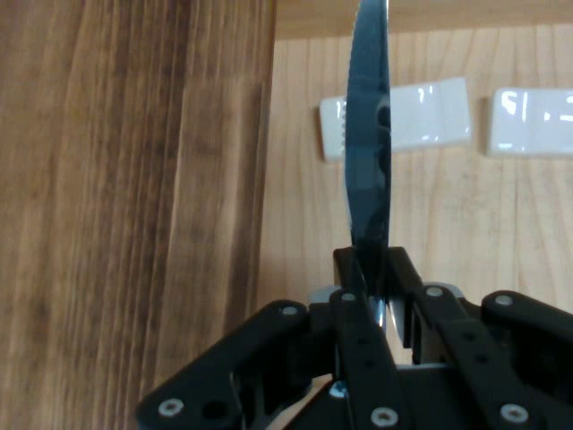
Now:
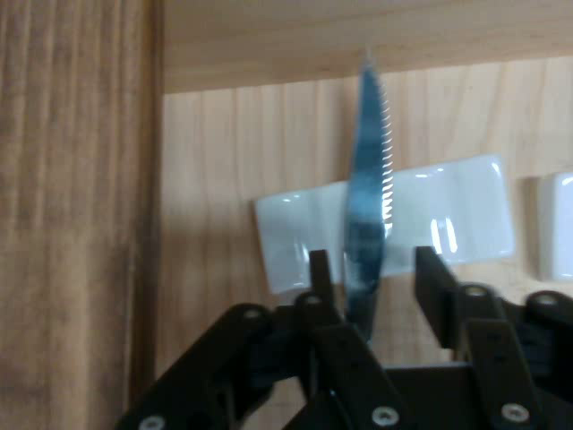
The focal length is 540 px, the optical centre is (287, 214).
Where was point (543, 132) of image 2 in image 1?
[496, 71]
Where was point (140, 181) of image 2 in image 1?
[269, 58]
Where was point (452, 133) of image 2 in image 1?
[440, 71]
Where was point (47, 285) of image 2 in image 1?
[223, 102]
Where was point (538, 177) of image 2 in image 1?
[489, 97]
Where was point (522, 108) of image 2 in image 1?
[484, 57]
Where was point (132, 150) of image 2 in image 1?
[266, 43]
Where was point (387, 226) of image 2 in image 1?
[395, 117]
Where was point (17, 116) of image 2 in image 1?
[210, 24]
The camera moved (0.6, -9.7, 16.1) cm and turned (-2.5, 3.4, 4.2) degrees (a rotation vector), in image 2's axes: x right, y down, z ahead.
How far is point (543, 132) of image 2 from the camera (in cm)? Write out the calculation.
Match in image 1: (496, 71)
Lens distortion: small
Without the rotation = (496, 71) rotated by (2.5, -3.4, -4.2) degrees = (451, 35)
Disparity in y = 35 - 132 = -97 px
Pixels from centre = 35 - 214 = -179 px
Depth = (focal length * move down - pixels from centre * move ahead) / disparity = (540 * (-9.7) - (-179) * 16.1) / (-97) = (-5238 - (-2881.9)) / (-97) = -2356.1 / (-97) = 24.3 cm
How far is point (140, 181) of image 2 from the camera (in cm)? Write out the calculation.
Match in image 1: (269, 58)
Lens distortion: small
Without the rotation = (269, 58) rotated by (2.5, -3.4, -4.2) degrees = (224, 34)
Disparity in y = 34 - 181 = -147 px
Pixels from centre = 34 - 214 = -180 px
Depth = (focal length * move down - pixels from centre * move ahead) / disparity = (540 * (-9.7) - (-180) * 16.1) / (-147) = (-5238 - (-2898)) / (-147) = -2340 / (-147) = 15.9 cm
